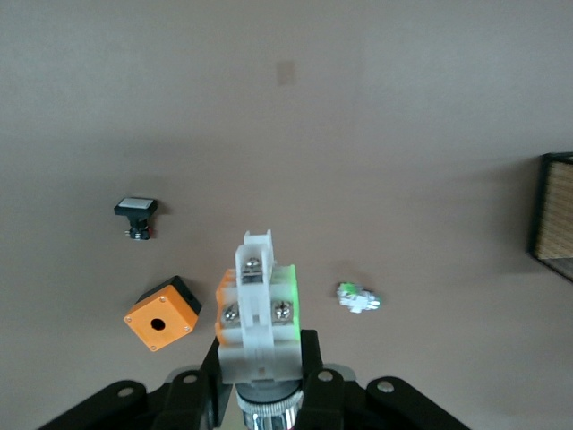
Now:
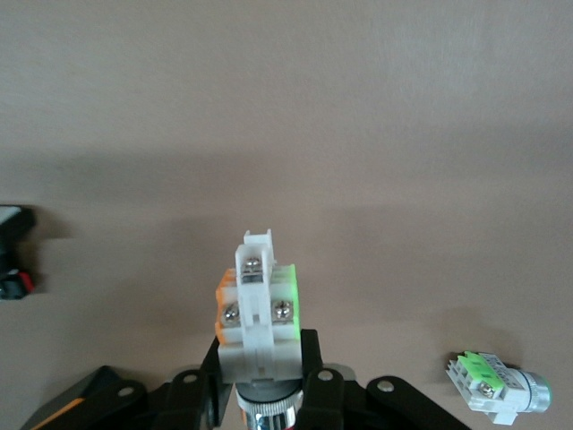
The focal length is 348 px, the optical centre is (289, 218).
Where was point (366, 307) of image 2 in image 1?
[300, 257]
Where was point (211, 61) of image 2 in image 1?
[239, 147]
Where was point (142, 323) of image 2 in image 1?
[197, 256]
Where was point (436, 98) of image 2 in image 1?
[331, 168]
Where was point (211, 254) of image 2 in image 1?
[232, 227]
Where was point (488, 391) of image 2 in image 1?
[348, 296]
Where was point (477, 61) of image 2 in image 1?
[348, 155]
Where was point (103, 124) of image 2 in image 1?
[192, 168]
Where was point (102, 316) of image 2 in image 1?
[179, 251]
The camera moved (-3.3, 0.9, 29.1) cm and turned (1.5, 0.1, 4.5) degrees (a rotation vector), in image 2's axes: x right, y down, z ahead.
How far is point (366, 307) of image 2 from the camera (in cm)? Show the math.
Same point in image 1: (300, 257)
Lens distortion: small
With the camera's turn undone = (300, 257) rotated by (-1.5, -0.1, -4.5) degrees = (303, 265)
Disparity in x = 303 - 366 = -63 px
Pixels from centre = 303 - 289 = 14 px
Depth = (focal length * move right - pixels from centre * move ahead) / disparity = (348 * (-3.3) - 14 * 29.1) / (-63) = (-1148.4 - 407.4) / (-63) = -1555.8 / (-63) = 24.7 cm
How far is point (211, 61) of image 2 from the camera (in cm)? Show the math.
Same point in image 1: (239, 147)
Lens distortion: small
With the camera's turn undone = (239, 147) rotated by (-1.5, -0.1, -4.5) degrees = (234, 161)
Disparity in y = 161 - 61 = 100 px
Pixels from centre = 161 - 218 = -57 px
Depth = (focal length * move down - pixels from centre * move ahead) / disparity = (348 * 0.9 - (-57) * 29.1) / 100 = (313.2 - (-1658.7)) / 100 = 1971.9 / 100 = 19.7 cm
